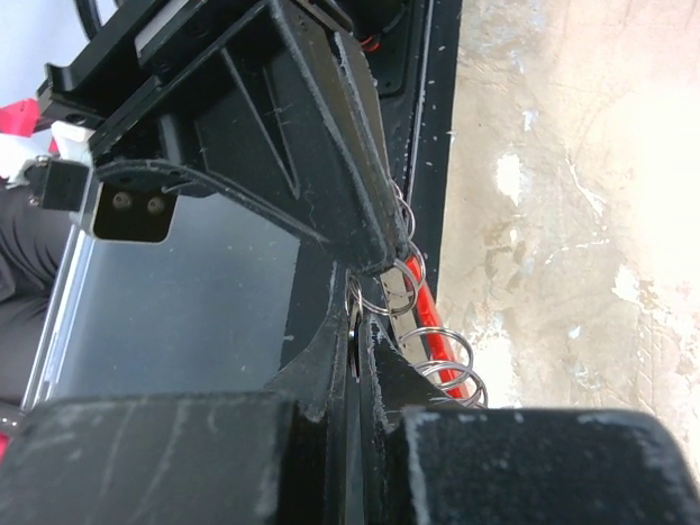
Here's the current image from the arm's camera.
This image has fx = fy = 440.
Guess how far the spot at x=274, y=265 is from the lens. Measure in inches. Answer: The z-distance from the camera to the spot at x=274, y=265 is 18.5 in.
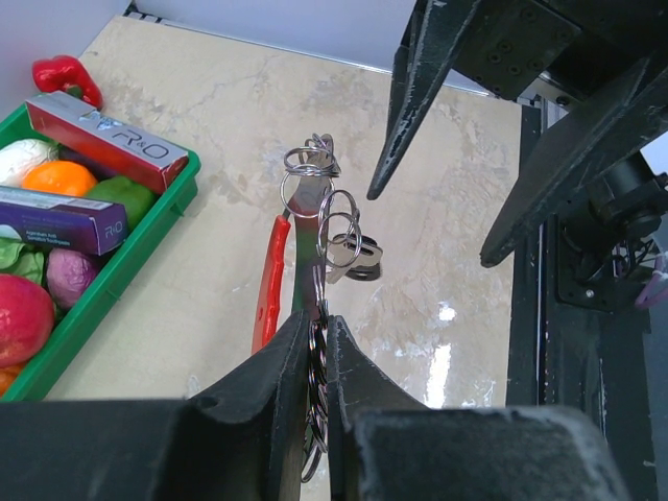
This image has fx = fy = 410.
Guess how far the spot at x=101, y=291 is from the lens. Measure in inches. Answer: The z-distance from the camera to the spot at x=101, y=291 is 16.1 in.
